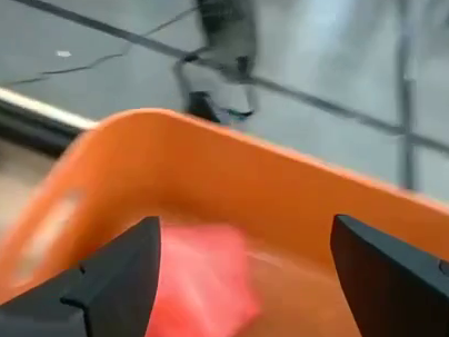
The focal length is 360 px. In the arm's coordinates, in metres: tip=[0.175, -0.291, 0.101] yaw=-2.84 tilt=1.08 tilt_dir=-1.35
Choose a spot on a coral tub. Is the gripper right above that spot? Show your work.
Coral tub: pixel (245, 178)
Spot straight below the gripper: (207, 334)
Error right in the image ~ 0.011 m
Error up in the image ~ 0.062 m
Image right, in the arm's axes = (cos(yaw), sin(yaw)) = (cos(-2.84), sin(-2.84)) = (-0.955, -0.297)
Image up, in the arm's axes = (-sin(yaw), cos(yaw)) = (0.297, -0.955)
Move = error right * image right + error up * image up = 0.011 * (-0.955, -0.297) + 0.062 * (0.297, -0.955) = (0.008, -0.062) m
Target = tip + move = (0.175, -0.291) + (0.008, -0.062) = (0.183, -0.353) m
Length of the move = sqrt(0.008**2 + (-0.062)**2) = 0.063 m
Lined up (within 0.02 m)? 0.063 >= 0.02, so no
